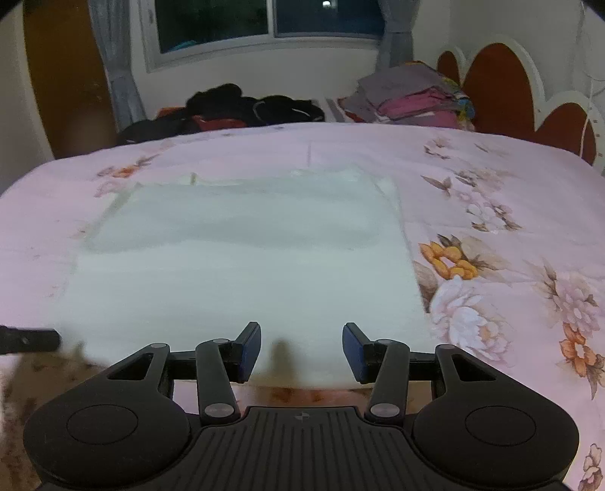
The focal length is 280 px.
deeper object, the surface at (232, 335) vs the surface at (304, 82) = the surface at (304, 82)
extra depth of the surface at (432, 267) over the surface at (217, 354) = 174 millimeters
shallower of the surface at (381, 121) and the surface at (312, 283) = the surface at (312, 283)
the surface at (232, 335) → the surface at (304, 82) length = 1937 millimeters
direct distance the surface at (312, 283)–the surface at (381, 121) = 1263 millimeters
